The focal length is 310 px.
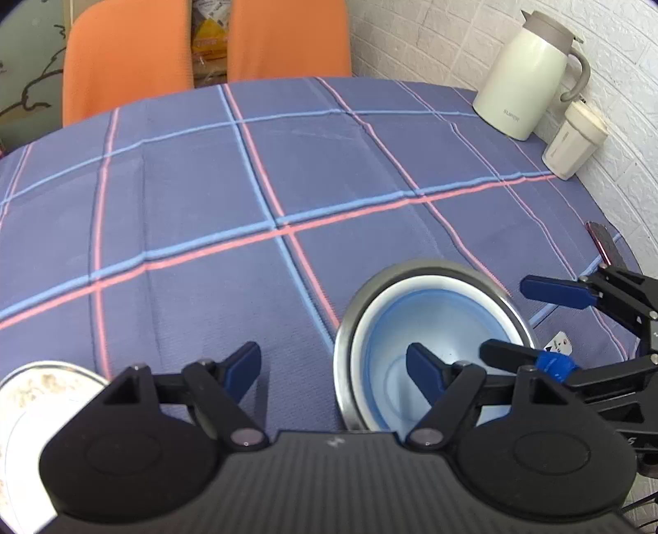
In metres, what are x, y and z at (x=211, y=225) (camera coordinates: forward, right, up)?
(0.224, -0.100, 0.037)

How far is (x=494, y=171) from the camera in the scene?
14.59 inches

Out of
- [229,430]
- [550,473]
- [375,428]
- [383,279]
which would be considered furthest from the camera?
[383,279]

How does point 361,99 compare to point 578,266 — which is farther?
point 361,99

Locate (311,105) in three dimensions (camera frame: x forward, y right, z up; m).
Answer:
(0.353, -0.037, 0.216)

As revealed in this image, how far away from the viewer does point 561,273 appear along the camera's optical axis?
29.2cm

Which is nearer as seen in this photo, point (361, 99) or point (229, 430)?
point (229, 430)

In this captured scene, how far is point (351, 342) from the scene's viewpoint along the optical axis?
0.151m

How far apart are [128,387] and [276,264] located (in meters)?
0.152

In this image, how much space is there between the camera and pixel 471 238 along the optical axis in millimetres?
280

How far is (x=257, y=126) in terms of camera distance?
30.6 centimetres

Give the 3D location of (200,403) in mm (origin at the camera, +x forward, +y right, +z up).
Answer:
(71, -38, -35)

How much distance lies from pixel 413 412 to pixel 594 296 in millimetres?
143

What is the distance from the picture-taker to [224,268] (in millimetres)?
207

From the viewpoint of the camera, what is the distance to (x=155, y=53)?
1.609ft

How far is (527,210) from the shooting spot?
1.114 feet

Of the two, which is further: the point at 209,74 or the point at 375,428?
the point at 209,74

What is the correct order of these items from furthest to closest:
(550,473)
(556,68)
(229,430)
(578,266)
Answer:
(556,68) > (578,266) > (229,430) > (550,473)

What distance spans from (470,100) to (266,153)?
1.577 feet

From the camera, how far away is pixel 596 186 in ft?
1.401

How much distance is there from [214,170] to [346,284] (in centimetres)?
16.3

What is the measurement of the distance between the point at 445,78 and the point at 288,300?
774 millimetres

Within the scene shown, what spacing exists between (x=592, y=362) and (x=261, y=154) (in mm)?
409
